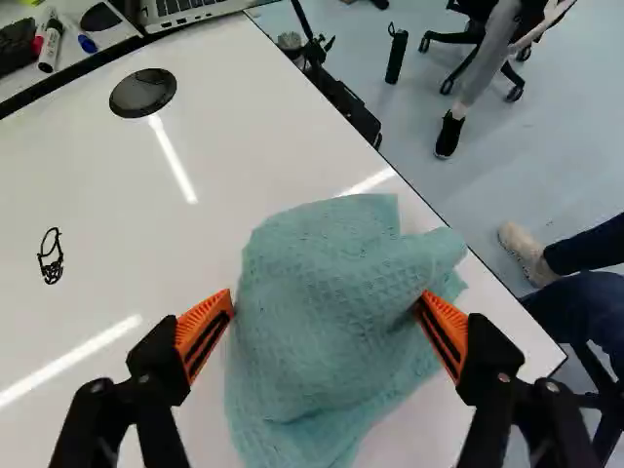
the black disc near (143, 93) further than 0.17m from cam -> yes
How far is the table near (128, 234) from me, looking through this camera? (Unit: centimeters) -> around 23.5cm
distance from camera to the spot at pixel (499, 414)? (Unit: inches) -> around 3.5in
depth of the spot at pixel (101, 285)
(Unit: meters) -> around 0.218m
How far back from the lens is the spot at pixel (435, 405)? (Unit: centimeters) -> around 18.2cm
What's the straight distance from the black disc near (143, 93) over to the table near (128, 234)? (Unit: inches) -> around 7.9in
